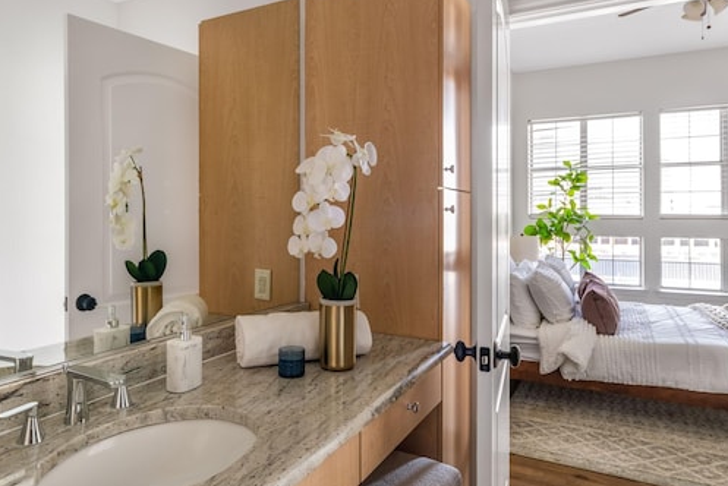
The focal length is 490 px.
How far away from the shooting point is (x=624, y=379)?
318 cm

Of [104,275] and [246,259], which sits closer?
[104,275]

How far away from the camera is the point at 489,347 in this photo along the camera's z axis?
1215mm

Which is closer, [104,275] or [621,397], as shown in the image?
[104,275]

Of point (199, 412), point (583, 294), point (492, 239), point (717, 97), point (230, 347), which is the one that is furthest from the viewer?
point (717, 97)

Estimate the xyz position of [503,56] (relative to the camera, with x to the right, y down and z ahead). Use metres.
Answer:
(0.48, -0.65, 1.70)

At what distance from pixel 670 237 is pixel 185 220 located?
5.39 metres

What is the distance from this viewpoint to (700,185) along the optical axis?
17.1 feet

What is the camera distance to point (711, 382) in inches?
118

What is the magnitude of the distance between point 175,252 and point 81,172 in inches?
15.4

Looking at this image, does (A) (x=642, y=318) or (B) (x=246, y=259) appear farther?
(A) (x=642, y=318)

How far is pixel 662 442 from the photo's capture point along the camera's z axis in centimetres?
295

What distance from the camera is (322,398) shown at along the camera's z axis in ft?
3.75

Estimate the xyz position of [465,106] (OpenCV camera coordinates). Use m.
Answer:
(0.40, -0.54, 1.94)

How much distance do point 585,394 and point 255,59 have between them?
334 cm

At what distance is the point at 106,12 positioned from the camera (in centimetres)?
108

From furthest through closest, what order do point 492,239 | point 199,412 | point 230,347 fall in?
point 230,347
point 492,239
point 199,412

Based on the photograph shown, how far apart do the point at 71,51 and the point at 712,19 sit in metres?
5.03

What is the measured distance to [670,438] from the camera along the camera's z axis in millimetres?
3010

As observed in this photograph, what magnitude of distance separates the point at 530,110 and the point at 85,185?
18.3ft

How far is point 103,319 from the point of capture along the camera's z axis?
1.16 m

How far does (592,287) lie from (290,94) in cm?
258

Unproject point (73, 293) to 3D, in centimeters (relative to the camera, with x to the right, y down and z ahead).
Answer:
(-66, 11, 108)
